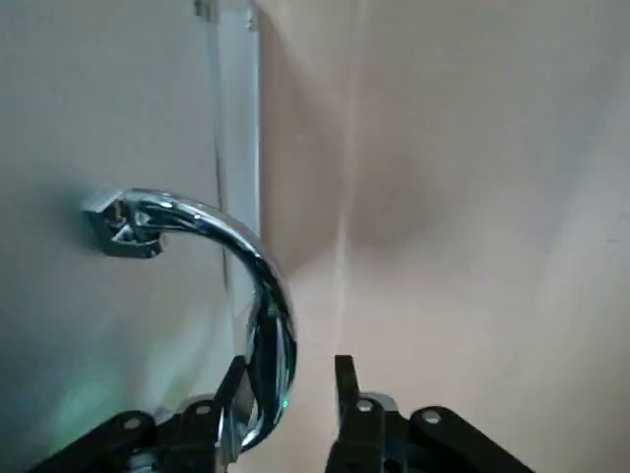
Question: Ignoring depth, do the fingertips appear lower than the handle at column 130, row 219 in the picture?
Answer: yes

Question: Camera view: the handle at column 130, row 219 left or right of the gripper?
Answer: left

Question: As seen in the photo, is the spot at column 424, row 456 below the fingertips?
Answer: yes

